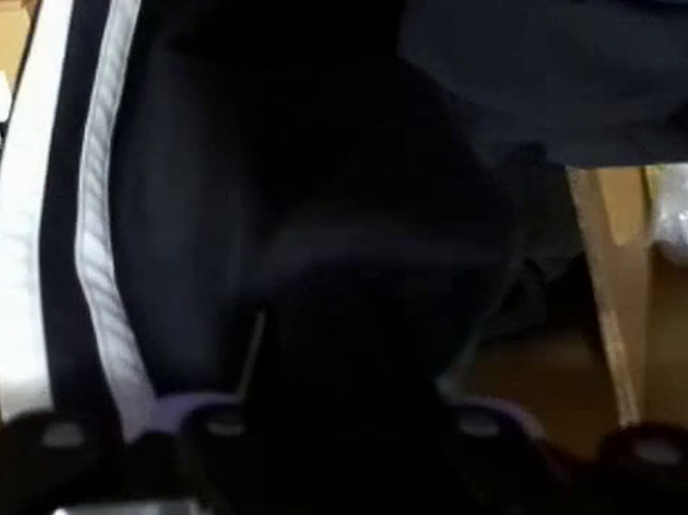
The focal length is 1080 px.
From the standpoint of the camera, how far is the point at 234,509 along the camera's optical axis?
104mm

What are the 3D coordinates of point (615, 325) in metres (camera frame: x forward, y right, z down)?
(0.590, 0.134, 0.036)

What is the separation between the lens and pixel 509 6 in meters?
0.459

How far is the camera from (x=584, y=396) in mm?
670

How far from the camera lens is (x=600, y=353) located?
68.9 centimetres

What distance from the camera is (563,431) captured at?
657 mm

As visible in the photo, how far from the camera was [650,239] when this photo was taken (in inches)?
28.71

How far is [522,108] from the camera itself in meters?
0.485

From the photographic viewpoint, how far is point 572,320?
71.1 centimetres

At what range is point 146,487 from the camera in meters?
0.113
